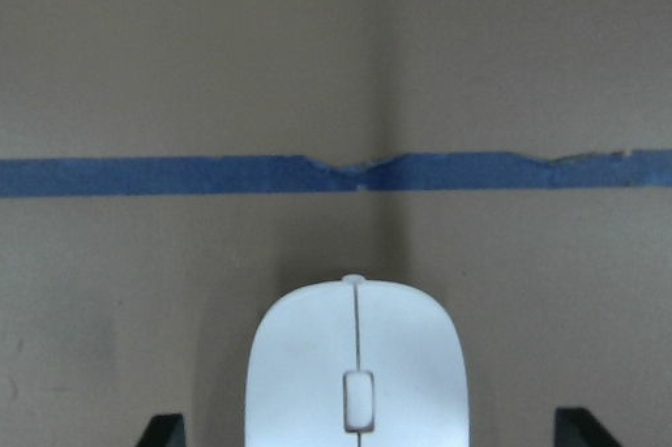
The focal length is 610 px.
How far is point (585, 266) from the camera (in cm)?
16.5
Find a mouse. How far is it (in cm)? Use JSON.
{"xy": [358, 413], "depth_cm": 14.8}
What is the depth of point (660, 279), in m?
0.167
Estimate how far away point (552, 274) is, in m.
0.165
